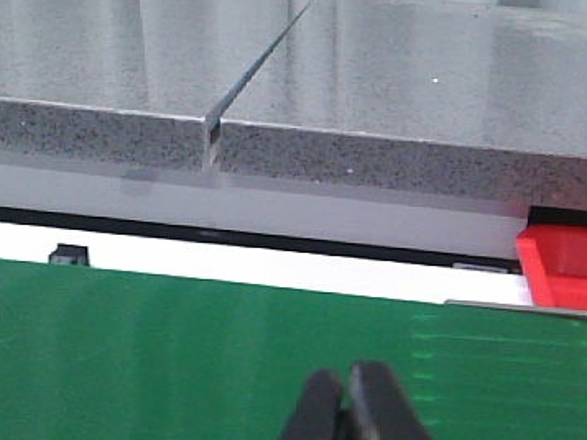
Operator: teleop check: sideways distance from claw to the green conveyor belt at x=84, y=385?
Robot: Left by 4.0 in.
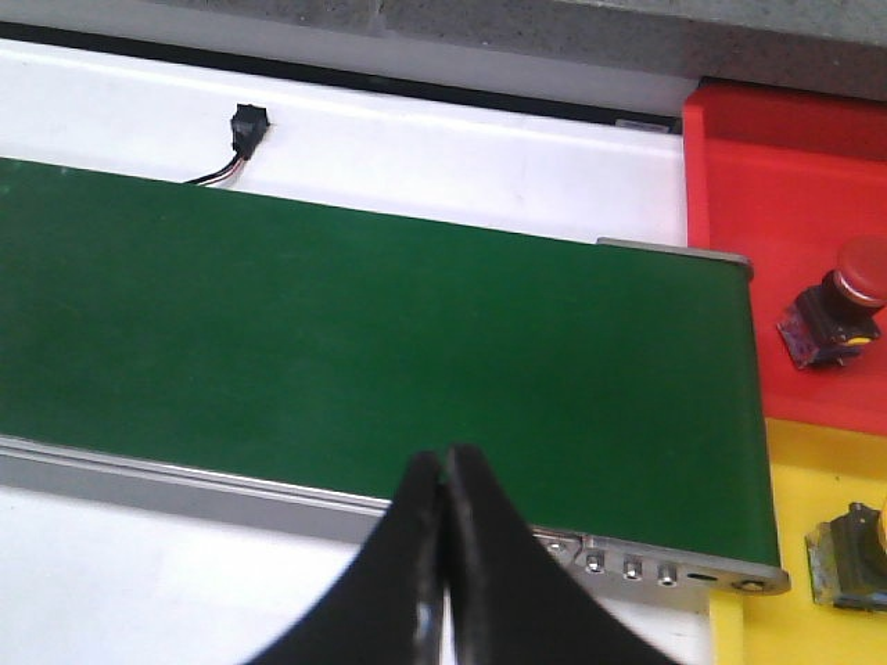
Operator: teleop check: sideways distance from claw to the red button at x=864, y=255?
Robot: Right by 8.0 in.
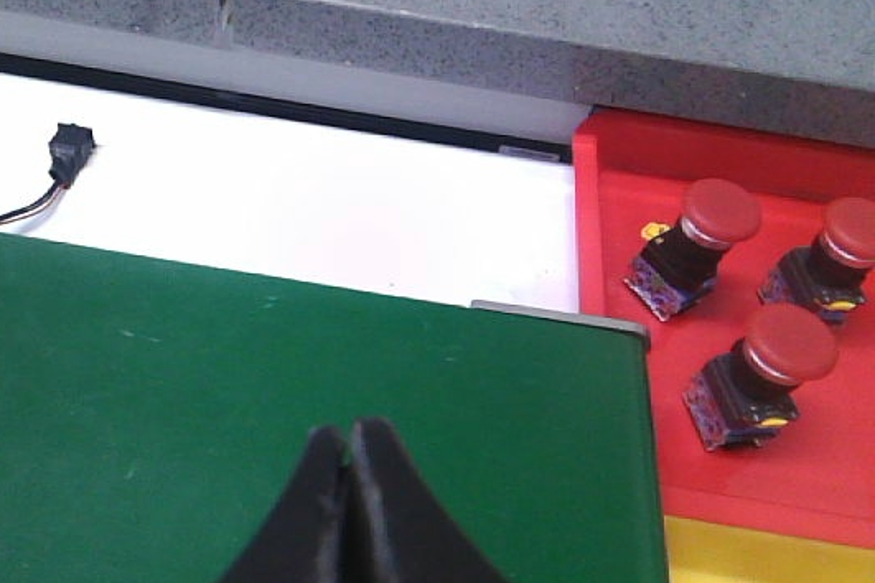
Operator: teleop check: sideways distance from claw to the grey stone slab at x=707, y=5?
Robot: Right by 7.9 in.
